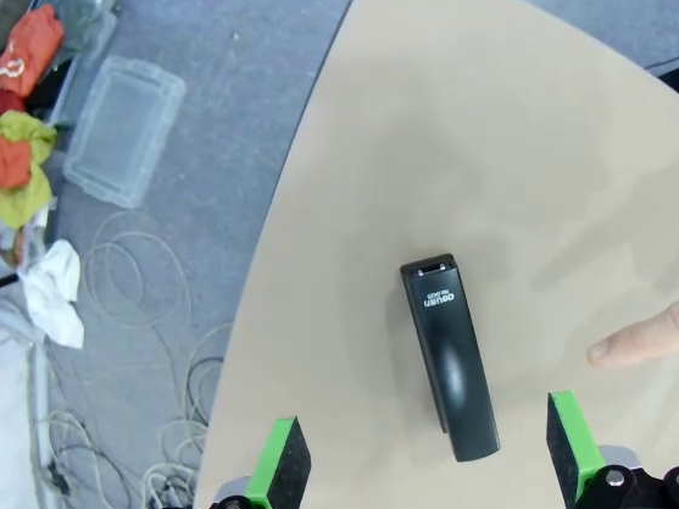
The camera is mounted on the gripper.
Determine the physical width of the stapler at 449,360.
Answer: Approximately 3 cm
wondering how long the stapler at 449,360 is
Answer: Approximately 12 cm
The stapler at 449,360 is how far from the camera?
Answer: Approximately 23 cm
